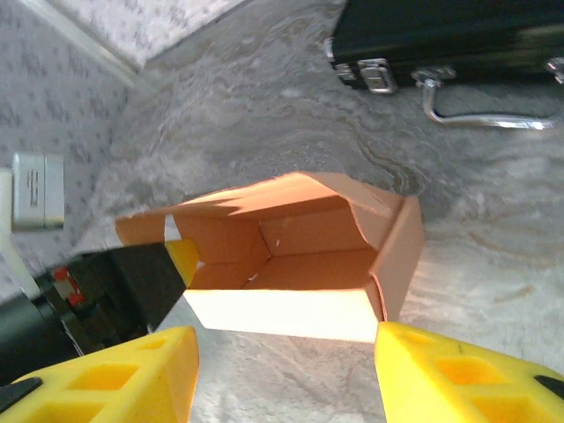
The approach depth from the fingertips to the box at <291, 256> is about 0.207 m.
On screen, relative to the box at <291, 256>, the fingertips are lower.
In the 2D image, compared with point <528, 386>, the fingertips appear higher.
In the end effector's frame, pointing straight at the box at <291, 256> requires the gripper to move down.
